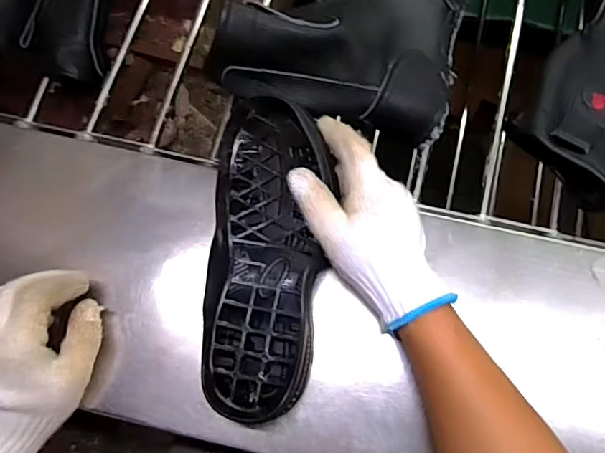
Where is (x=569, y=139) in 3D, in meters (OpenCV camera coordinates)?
(0.248, -0.081, 0.446)

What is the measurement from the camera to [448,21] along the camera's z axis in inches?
19.52

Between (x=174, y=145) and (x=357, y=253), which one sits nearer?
(x=357, y=253)

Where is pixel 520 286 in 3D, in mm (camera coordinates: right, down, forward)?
(195, 54, 433)

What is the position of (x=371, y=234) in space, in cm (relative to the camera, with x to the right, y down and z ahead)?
(5.4, 0.6, 37.9)

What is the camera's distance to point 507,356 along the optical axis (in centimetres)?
41.8

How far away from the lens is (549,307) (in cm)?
42.8

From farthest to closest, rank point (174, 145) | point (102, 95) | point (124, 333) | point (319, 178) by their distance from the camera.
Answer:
1. point (174, 145)
2. point (102, 95)
3. point (124, 333)
4. point (319, 178)

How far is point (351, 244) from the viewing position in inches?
14.75

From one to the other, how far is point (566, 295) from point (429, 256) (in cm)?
12.5

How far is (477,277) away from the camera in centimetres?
43.8

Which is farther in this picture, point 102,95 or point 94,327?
point 102,95

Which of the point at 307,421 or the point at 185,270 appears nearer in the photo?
the point at 307,421

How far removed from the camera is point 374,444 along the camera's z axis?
16.11 inches

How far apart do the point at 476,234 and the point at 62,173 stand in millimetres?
419

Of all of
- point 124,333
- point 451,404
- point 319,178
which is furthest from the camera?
point 124,333

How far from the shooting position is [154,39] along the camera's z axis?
2.718 ft

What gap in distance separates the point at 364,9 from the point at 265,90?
0.122 m

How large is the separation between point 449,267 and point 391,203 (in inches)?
3.87

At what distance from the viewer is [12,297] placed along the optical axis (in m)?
0.401

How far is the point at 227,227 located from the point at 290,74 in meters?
0.151

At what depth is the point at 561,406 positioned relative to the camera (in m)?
0.404

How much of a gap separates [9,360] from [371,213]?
0.956ft
